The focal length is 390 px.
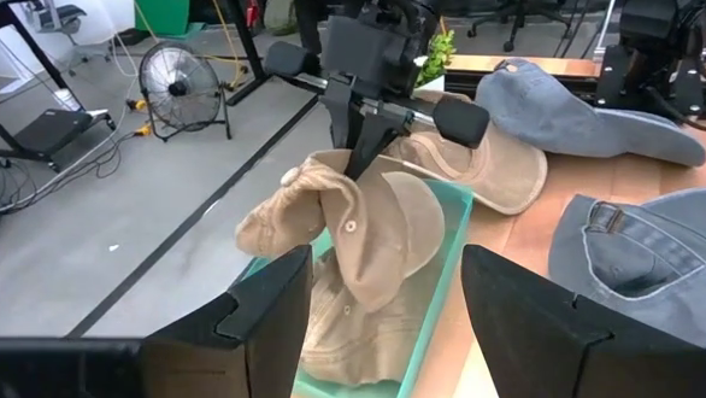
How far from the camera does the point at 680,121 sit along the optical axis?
0.53m

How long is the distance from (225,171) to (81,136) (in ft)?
5.21

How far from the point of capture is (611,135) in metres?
0.44

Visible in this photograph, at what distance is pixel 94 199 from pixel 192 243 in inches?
36.41

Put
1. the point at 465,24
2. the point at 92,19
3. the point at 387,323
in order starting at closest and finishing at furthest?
the point at 387,323 → the point at 465,24 → the point at 92,19

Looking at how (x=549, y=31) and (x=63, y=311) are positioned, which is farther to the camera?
(x=549, y=31)

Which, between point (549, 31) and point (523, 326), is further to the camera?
point (549, 31)

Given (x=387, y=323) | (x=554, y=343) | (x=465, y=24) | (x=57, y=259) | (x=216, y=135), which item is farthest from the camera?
(x=465, y=24)

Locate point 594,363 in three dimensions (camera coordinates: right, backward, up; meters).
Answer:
(0.034, -0.056, -0.023)

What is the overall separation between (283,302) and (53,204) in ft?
9.66

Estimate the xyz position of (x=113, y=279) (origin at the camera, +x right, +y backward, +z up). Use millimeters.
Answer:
(-1108, -1784, -371)

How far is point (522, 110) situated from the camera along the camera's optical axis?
486 mm

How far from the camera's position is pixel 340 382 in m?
0.33

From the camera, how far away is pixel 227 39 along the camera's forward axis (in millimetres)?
3900

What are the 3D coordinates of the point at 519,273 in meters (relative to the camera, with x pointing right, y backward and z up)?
(0.036, -0.085, -0.016)

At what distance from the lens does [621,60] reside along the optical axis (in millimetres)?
629

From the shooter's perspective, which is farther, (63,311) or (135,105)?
(135,105)

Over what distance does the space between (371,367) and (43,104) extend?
13.245 ft

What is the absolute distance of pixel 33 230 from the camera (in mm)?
2189

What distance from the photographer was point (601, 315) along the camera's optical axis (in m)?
0.07

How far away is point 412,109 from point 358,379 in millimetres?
229

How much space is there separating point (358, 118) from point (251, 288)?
250 mm

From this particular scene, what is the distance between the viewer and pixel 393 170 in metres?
0.49
